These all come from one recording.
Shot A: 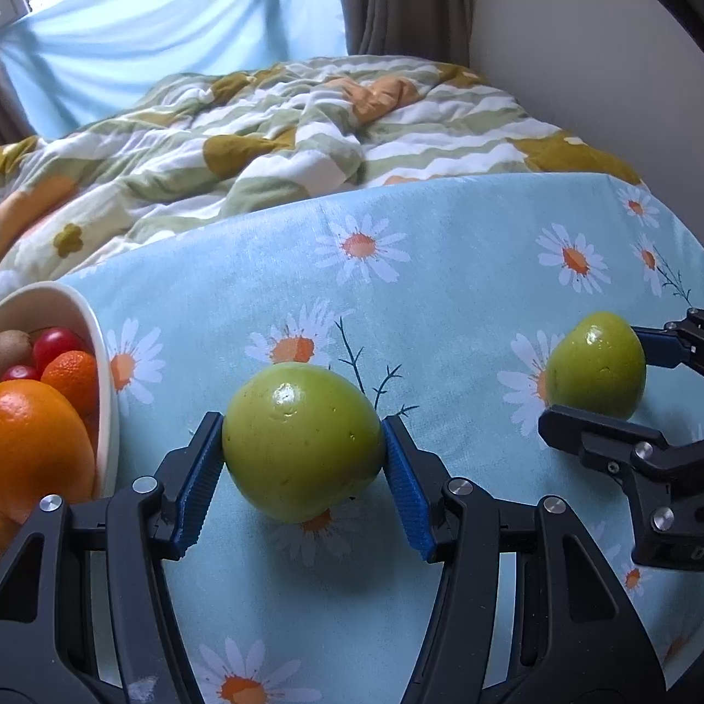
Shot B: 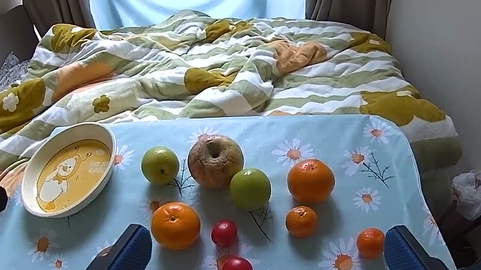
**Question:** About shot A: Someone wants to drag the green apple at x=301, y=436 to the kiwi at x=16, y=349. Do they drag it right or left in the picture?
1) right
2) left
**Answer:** 2

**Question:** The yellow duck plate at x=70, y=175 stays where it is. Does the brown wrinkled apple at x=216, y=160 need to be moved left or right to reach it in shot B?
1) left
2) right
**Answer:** 1

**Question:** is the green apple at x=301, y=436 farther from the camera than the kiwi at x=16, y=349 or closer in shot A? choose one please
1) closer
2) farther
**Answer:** 1

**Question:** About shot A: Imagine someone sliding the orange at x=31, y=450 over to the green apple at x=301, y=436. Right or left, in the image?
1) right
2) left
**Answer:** 1

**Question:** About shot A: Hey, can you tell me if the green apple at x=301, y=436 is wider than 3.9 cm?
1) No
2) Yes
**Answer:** 2

